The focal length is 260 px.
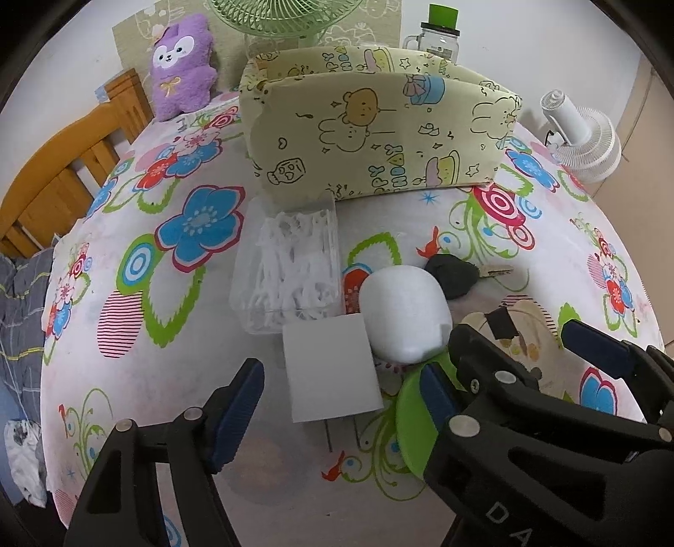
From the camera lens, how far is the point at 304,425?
0.385 ft

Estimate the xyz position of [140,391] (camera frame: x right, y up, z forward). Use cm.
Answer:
(-12.8, -6.3, 12.0)

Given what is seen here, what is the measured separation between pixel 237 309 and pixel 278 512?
11.9 centimetres

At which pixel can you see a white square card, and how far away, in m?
(330,375), 0.107 m

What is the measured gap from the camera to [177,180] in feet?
0.702

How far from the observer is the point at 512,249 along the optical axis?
0.167 meters

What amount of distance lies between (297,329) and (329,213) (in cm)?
8.5

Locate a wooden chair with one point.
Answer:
(62, 177)

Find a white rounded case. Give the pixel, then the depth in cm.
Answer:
(402,315), 12.1 cm

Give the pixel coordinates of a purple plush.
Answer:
[180, 62]

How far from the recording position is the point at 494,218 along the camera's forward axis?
18.3 centimetres

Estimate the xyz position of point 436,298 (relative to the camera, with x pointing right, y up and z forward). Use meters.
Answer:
(0.049, -0.002, 0.126)

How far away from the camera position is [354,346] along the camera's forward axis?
113 mm

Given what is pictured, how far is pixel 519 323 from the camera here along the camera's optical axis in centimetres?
12.3

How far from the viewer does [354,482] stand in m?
0.103

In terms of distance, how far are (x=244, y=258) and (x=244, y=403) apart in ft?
0.338

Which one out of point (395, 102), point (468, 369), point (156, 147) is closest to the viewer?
point (468, 369)

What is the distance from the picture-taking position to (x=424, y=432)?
108 millimetres

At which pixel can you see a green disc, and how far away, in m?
(411, 424), 0.110 m

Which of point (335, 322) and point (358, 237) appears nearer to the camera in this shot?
point (335, 322)

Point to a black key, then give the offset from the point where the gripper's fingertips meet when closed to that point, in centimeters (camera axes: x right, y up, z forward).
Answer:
(452, 276), offset (7.1, 4.6, 2.2)

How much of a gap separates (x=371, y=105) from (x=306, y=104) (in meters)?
0.035

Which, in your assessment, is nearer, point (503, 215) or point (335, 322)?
point (335, 322)
